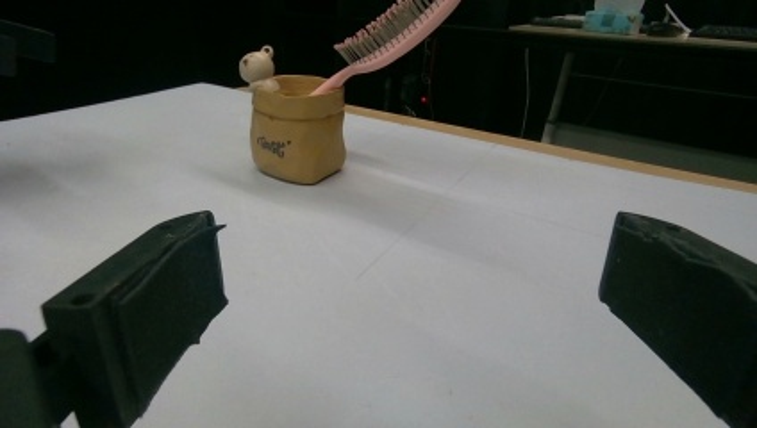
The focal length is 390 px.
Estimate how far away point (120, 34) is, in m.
0.94
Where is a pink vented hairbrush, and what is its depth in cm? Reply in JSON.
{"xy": [393, 34], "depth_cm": 28.3}
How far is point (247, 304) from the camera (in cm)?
20.7
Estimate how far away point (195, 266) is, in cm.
7.8
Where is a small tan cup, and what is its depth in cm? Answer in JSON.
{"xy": [299, 120], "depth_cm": 30.4}
